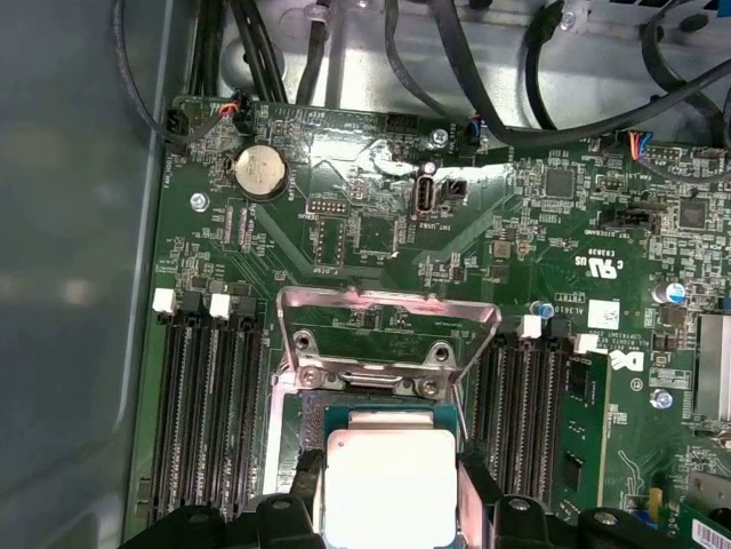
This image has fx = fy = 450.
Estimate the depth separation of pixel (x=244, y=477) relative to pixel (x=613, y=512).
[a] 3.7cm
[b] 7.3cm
[b]

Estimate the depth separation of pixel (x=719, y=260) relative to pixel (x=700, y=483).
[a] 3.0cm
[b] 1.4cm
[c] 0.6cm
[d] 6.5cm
[a]

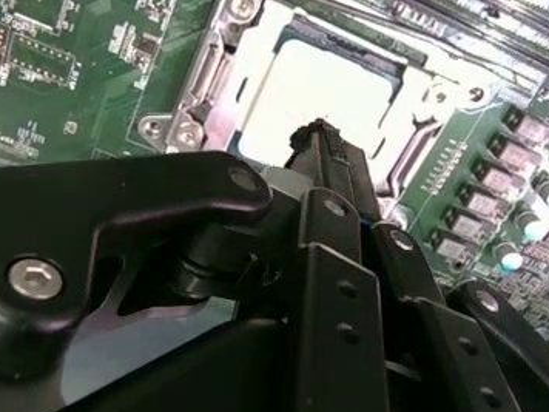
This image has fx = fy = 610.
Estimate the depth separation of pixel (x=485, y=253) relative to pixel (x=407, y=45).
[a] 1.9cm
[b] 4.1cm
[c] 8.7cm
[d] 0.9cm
[b]

